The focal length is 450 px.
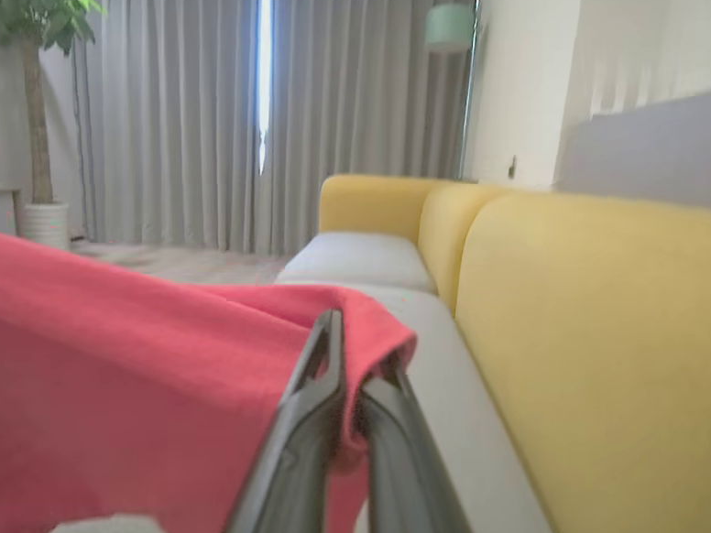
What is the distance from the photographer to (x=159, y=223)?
3556 millimetres

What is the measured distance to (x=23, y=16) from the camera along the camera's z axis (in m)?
2.53

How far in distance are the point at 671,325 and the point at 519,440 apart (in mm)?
345

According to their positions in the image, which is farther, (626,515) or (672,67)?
(672,67)

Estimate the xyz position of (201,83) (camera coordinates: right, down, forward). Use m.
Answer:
(-1.135, -1.341, 3.342)

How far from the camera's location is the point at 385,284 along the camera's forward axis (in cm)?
143.7

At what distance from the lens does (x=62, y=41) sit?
2.59 metres

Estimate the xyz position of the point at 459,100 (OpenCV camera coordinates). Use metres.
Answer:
(0.734, -1.175, 3.267)

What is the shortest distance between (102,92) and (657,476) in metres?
3.99

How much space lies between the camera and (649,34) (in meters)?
1.41

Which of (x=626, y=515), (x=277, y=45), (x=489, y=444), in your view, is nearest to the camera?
(x=626, y=515)

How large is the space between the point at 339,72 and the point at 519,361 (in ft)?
9.78

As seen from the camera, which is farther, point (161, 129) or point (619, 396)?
point (161, 129)

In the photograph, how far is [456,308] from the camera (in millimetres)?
1334

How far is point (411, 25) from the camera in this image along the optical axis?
3.19 meters

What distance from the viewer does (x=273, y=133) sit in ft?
11.09

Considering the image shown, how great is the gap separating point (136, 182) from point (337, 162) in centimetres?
158.2

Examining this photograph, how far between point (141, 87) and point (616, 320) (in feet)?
12.20

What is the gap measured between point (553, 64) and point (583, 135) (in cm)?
40.3

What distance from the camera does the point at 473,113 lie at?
9.772 feet

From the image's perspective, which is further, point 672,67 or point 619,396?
point 672,67

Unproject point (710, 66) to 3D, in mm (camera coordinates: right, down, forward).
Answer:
(930, -525, 1197)

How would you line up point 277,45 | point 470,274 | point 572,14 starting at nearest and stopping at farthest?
1. point 470,274
2. point 572,14
3. point 277,45
